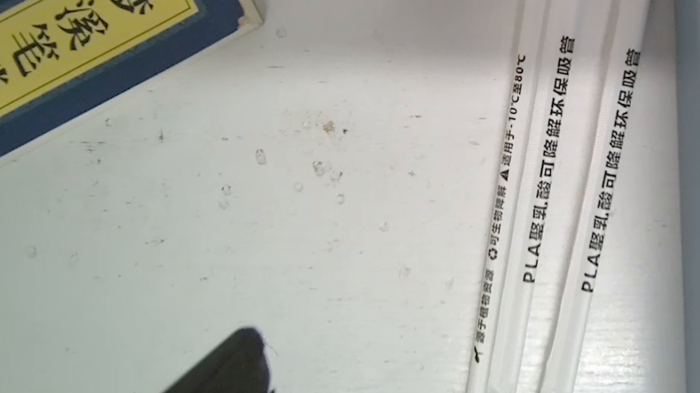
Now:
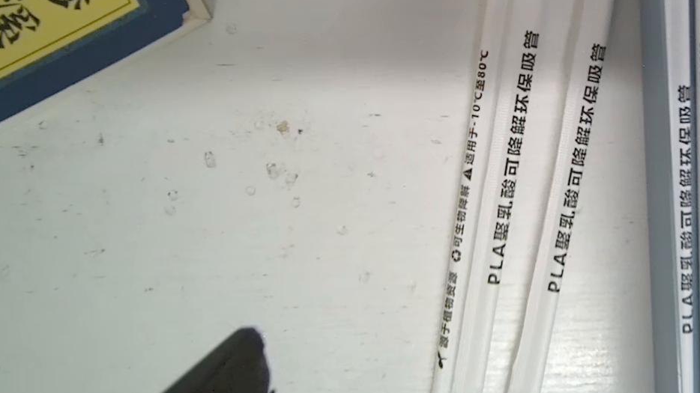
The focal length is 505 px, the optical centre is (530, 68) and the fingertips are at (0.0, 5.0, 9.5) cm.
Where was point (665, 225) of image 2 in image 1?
[699, 229]
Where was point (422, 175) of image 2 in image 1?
[460, 175]
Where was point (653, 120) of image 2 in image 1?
[688, 125]
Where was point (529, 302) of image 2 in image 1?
[563, 301]
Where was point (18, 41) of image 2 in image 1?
[89, 43]
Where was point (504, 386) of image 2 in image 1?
[538, 382]
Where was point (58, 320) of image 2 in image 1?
[121, 305]
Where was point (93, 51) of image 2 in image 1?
[156, 53]
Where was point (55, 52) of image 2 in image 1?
[122, 54]
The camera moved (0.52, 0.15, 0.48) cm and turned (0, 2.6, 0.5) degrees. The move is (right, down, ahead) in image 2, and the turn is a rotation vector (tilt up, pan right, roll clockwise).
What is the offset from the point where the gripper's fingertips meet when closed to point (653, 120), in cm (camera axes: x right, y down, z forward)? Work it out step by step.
Match in image 1: (688, 125)
Lens distortion: small
Without the rotation = (688, 125) rotated by (0, -2.6, -0.5) degrees = (664, 123)
Parallax in x = 664 - 653 = 11 px
Pixels from centre = 664 - 530 = 134 px
Depth = (focal length · move right - pixels from centre · move ahead) / parallax = (505 · 0.52 - 134 · 0.48) / 11 = (262.6 - 64.32) / 11 = 198.28 / 11 = 18.0 cm
Right of the camera ≈ 4.4 cm
Down from the camera ≈ 1.7 cm
From the fingertips = (right, down, depth) - fingertips = (4.4, 1.7, 18.0) - (0.0, 5.0, 9.5) = (4.4, -3.3, 8.5) cm
Between the fingers? no
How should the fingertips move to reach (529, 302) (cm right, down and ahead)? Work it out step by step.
Match in image 1: (563, 301)
Lens distortion: small
Without the rotation = (563, 301) rotated by (0, -2.6, -0.5) degrees = (542, 300)
Parallax in x = 542 - 529 = 13 px
Pixels from centre = 542 - 530 = 12 px
Depth = (focal length · move right - pixels from centre · move ahead) / parallax = (505 · 0.52 - 12 · 0.48) / 13 = (262.6 - 5.76) / 13 = 256.84 / 13 = 19.8 cm
Right of the camera ≈ 0.0 cm
Down from the camera ≈ 8.6 cm
From the fingertips = (right, down, depth) - fingertips = (0.0, 8.6, 19.8) - (0.0, 5.0, 9.5) = (0.0, 3.6, 10.3) cm
Between the fingers? no
